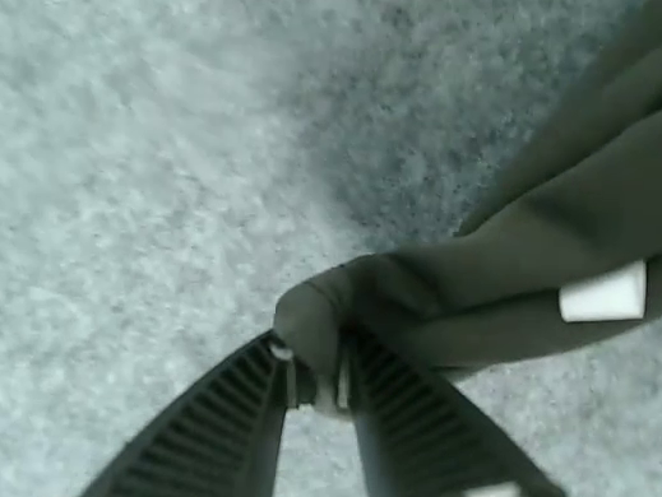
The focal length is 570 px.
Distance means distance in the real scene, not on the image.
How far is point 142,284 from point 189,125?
5.2cm

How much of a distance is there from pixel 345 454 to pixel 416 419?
0.090m

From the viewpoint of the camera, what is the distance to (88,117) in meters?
0.172

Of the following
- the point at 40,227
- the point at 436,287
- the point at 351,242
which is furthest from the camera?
the point at 40,227

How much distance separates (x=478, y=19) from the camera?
139mm

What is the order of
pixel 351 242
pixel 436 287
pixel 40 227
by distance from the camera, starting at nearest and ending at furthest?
1. pixel 436 287
2. pixel 351 242
3. pixel 40 227

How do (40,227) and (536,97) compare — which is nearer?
(536,97)

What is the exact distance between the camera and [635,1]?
0.425 ft

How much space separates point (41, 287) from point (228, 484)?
0.437 ft

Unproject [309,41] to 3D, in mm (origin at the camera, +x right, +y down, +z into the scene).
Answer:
(-6, -54, 150)

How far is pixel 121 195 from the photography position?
175mm

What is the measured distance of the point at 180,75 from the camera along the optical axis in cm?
16.1

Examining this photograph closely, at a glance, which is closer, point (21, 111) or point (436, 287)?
point (436, 287)

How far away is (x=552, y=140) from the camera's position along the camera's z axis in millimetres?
131

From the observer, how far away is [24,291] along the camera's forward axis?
19.3cm

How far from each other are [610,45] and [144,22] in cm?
12.0

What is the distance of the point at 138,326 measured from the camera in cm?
18.5

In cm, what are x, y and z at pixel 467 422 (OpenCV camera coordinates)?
(2.2, 2.8, 9.3)

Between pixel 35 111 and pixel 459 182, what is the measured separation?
127 millimetres

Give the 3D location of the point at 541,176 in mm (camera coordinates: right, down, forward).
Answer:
(49, -17, 131)

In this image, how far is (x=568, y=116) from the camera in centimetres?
13.1

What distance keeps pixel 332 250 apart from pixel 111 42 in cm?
8.5

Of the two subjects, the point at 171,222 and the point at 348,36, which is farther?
the point at 171,222
